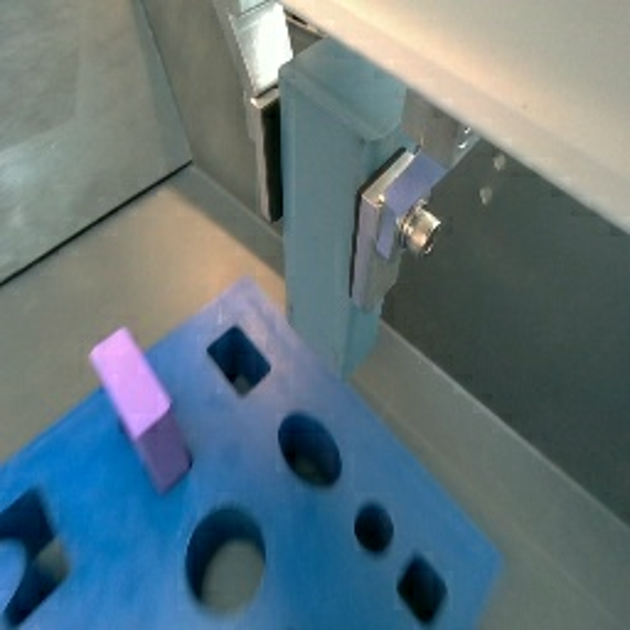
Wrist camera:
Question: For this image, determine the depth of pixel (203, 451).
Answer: 9.3 inches

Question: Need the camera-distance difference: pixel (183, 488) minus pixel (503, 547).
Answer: -1.6 inches

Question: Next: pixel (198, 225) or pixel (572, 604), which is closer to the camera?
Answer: Pixel (572, 604)

